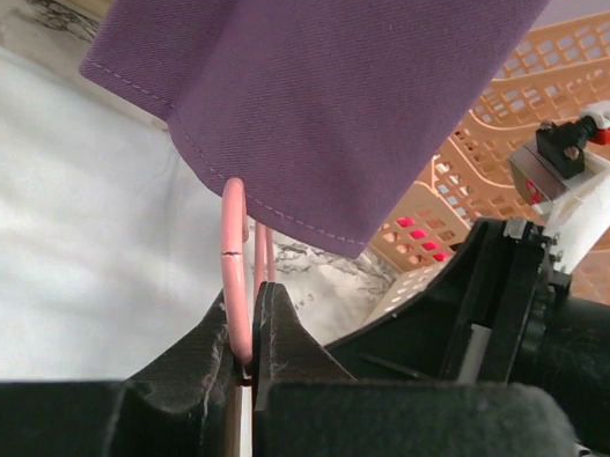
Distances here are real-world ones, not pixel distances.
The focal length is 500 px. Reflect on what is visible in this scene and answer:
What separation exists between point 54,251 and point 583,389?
9.28 inches

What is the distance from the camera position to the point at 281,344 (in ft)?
0.312

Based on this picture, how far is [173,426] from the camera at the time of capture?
4.3cm

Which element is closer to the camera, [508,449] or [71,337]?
[508,449]

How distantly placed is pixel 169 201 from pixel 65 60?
100mm

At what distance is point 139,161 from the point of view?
0.298 m

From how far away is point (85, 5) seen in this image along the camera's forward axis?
0.289 m

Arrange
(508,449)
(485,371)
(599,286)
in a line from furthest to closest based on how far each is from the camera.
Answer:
(599,286) > (485,371) > (508,449)

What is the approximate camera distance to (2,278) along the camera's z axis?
0.220m

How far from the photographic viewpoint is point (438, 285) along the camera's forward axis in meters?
0.223

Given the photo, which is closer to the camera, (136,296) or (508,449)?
(508,449)

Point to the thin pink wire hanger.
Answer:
(233,237)

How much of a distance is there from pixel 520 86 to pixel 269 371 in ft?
2.003

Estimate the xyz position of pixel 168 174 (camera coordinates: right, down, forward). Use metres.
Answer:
(-0.087, -0.034, 0.312)

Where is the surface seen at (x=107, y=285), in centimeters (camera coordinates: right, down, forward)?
(-10.5, 3.0, 25.9)

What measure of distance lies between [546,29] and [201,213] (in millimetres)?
504

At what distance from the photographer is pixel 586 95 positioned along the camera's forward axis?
1.933 ft

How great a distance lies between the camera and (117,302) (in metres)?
0.260
